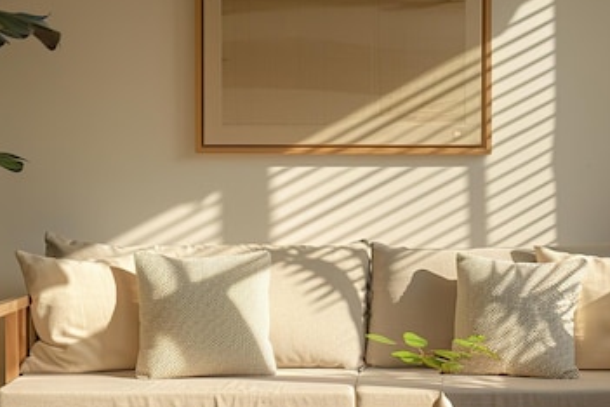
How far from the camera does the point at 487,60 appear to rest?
5064mm

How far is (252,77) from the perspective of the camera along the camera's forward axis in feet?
16.7

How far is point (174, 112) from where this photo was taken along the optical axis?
514cm

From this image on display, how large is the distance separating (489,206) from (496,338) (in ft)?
2.97

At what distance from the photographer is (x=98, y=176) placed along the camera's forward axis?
515 cm

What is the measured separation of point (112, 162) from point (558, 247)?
1810 mm

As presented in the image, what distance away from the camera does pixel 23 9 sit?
5.17m

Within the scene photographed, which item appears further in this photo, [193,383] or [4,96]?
[4,96]

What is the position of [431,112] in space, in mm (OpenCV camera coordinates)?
(508, -365, 5063)

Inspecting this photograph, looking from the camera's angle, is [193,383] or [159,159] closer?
[193,383]

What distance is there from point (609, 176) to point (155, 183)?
5.99 ft

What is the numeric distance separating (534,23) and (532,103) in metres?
0.32

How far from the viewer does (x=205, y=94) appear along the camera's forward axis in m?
5.10

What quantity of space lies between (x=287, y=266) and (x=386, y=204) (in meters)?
0.57

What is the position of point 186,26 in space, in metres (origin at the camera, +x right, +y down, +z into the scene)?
(-0.47, -0.71, 5.15)

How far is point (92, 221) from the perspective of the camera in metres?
5.14

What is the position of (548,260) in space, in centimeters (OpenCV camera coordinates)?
(90, 21, 461)

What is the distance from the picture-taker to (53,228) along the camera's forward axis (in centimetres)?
515

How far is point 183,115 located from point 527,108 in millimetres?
1384

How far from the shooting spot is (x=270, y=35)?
5.10 m
